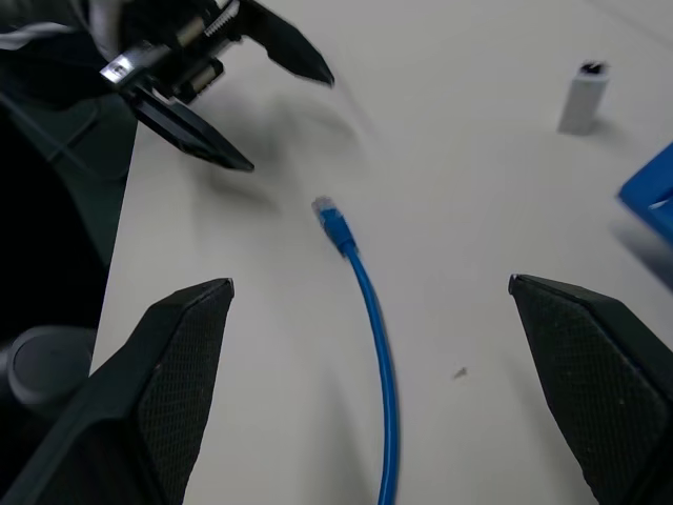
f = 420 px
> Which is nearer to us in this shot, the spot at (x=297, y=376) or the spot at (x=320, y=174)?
The spot at (x=297, y=376)
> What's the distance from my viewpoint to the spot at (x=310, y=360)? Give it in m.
Around 0.184 meters
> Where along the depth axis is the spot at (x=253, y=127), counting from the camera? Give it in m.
Around 0.293 meters
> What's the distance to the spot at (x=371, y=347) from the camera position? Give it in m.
Around 0.183 meters
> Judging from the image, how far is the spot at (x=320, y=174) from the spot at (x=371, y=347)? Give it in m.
Around 0.119 meters
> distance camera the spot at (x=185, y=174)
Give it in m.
Around 0.281 meters
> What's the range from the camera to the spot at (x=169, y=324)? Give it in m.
Around 0.071 meters
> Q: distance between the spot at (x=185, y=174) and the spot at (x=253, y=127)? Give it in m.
Around 0.058 meters
